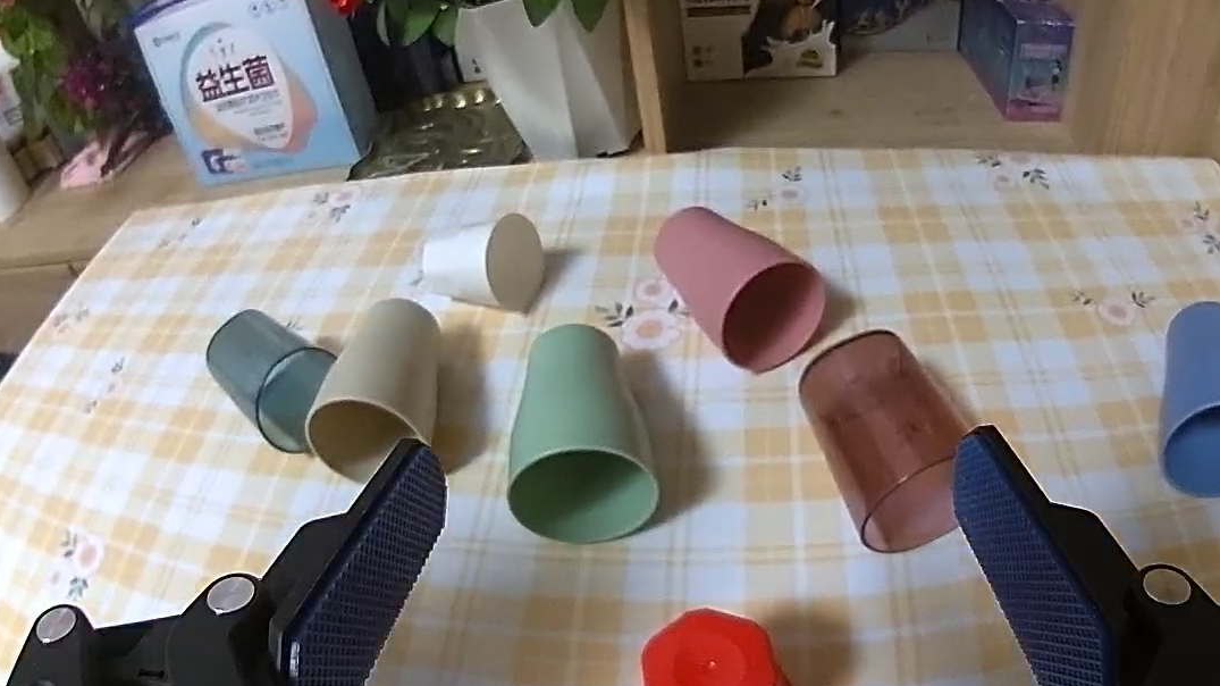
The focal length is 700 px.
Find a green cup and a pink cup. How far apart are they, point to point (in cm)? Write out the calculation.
Green cup: at (568, 485), depth: about 35.0 cm
Pink cup: at (718, 275), depth: about 38.9 cm
Gap in the image plane: about 13.5 cm
Depth gap = 38.9 - 35.0 = 3.9 cm
Straight-line distance = sqrt(gap in the image plane^2 + depth gap^2) = sqrt(13.5^2 + 3.9^2) = 14.1 cm
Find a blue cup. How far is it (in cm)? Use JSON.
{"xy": [1217, 429], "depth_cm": 31.9}
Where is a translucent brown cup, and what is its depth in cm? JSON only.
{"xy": [883, 424], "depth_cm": 29.7}
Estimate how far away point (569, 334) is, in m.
0.373
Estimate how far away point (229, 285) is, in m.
0.532
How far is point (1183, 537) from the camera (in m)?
0.281
